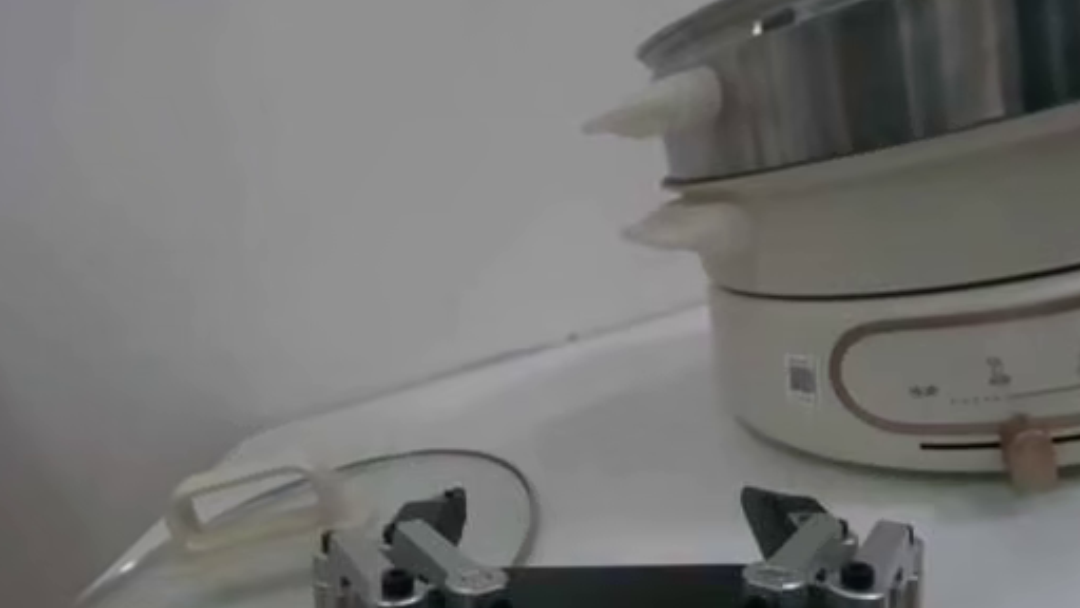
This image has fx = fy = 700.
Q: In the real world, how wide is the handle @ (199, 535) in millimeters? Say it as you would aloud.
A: forty-two millimetres
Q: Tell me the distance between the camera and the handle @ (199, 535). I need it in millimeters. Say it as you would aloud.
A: three hundred eighty-five millimetres
